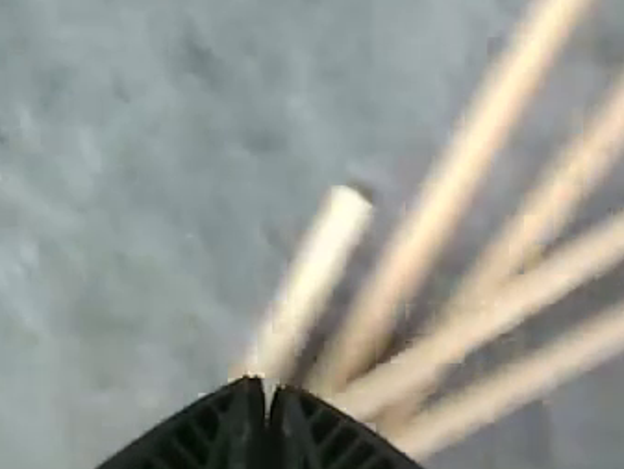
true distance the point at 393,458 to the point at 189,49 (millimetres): 68
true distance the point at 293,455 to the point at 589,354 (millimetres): 66
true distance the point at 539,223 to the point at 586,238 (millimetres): 9
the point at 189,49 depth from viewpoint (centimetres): 13.0
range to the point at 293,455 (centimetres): 11.5
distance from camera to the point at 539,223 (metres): 0.147
